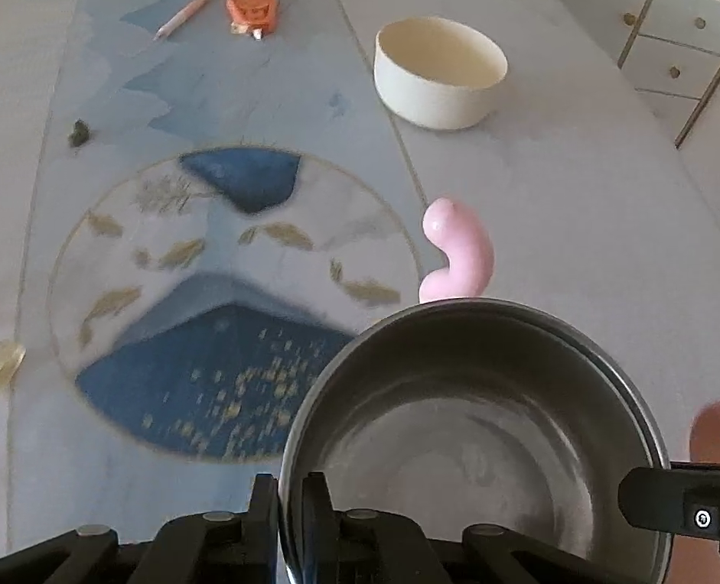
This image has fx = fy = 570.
Pixel column 198, row 243 is how far from the camera?
Answer:
38.0cm
Let me know the depth of pixel column 319, row 355.
Answer:
34.7cm
i need the depth for pixel column 591, row 209
Answer:
45.5cm
How far into the scene is pixel column 356, row 148, counting from the camera?
Answer:
45.1cm
how far pixel column 591, row 209 from pixel column 356, row 148
Answer:
20.3cm
Does pixel column 287, row 176 lie farther from the camera than pixel column 176, row 387?
Answer:
yes
distance camera pixel column 719, row 73
Answer:
104.9cm
Tell me the distance between pixel column 198, row 243 and pixel column 719, row 73.
Answer:
124.6cm
